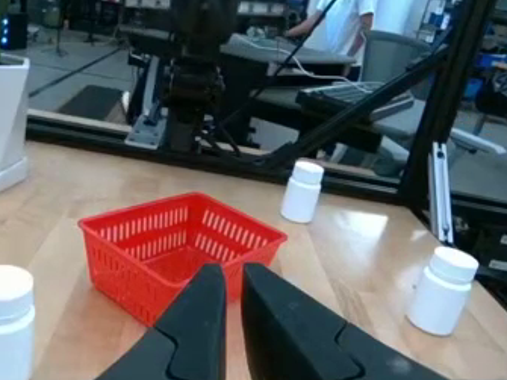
[request] To slide the red basket located at column 155, row 239 toward the centre of the photo, which side of it should I push, left or right?
1) right
2) left
[reply] 2) left
[request] What sign is the red basket located at column 155, row 239's horizontal offset from centre if leftward counts as positive, negative or positive?
1) positive
2) negative
[reply] 1) positive
